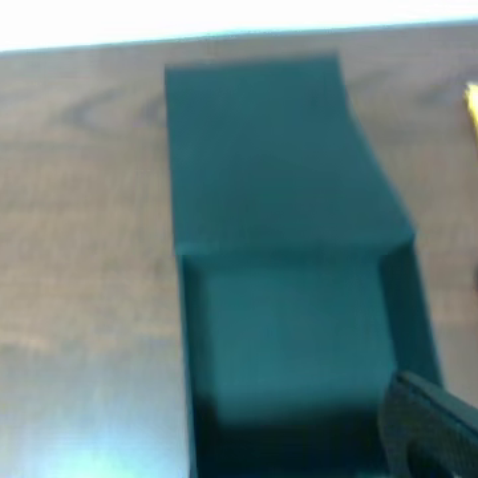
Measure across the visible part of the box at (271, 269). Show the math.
True size ≈ 21.1 cm
Opposite edges: (179, 277), (415, 258)
Size in the image = √((415 − 179)² + (277 − 258)²) = 237 px
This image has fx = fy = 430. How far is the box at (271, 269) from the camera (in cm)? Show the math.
Depth = focal length × true size / size in the image = 430 × 21.1 / 237 = 38.3 cm
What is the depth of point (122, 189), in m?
0.459
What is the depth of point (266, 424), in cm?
39.0
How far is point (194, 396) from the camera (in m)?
0.399
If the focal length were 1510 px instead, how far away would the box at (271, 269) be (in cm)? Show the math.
Depth = focal length × true size / size in the image = 1510 × 21.1 / 237 = 134.4 cm
